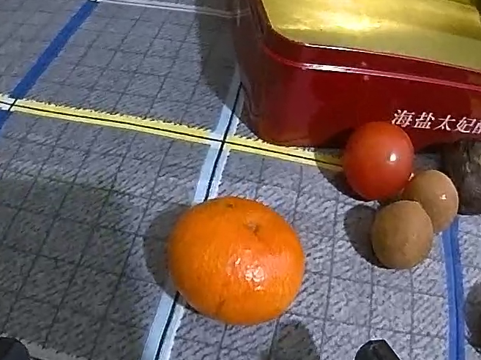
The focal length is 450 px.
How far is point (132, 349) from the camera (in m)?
0.14
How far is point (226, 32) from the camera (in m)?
0.24
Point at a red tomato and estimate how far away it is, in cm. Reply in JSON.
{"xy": [378, 154], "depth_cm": 15.8}
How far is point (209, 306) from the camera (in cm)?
12.7
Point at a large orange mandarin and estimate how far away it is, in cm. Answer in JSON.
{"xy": [235, 256], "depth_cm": 12.3}
